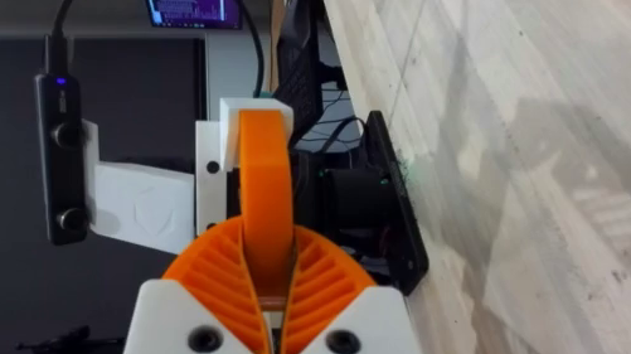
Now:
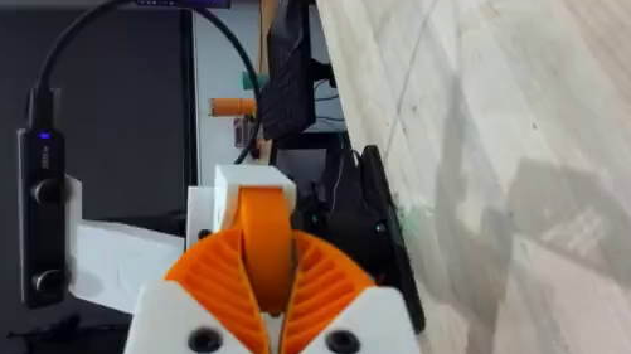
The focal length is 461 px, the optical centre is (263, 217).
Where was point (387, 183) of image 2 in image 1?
[390, 142]
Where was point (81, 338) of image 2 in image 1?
[89, 351]
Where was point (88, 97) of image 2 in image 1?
[103, 118]
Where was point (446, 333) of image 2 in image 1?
[449, 267]
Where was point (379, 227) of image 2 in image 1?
[383, 181]
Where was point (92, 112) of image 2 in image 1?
[106, 133]
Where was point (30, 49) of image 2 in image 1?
hidden
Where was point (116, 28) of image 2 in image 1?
[131, 53]
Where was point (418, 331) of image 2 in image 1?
[423, 276]
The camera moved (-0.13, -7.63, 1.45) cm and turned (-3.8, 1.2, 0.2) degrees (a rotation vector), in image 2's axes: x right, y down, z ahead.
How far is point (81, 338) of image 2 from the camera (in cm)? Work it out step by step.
In image 1: (89, 351)
Lens distortion: small
With the camera's turn undone = (89, 351) rotated by (3.8, -1.2, -0.2) degrees = (81, 320)
Parallax in y = 320 - 338 = -18 px
Pixels from centre = 320 - 217 = 103 px
Depth = (focal length * move down - pixels from centre * move ahead) / parallax = (461 * (-7.63) - 103 * 1.45) / (-18) = (-3517.43 - 149.35) / (-18) = -3666.78 / (-18) = 203.7 cm
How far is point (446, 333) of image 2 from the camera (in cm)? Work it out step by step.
In image 1: (449, 267)
Lens distortion: small
With the camera's turn undone = (449, 267) rotated by (3.8, -1.2, -0.2) degrees = (437, 235)
Parallax in y = 235 - 333 = -98 px
Pixels from centre = 235 - 217 = 18 px
Depth = (focal length * move down - pixels from centre * move ahead) / parallax = (461 * (-7.63) - 18 * 1.45) / (-98) = (-3517.43 - 26.1) / (-98) = -3543.53 / (-98) = 36.2 cm
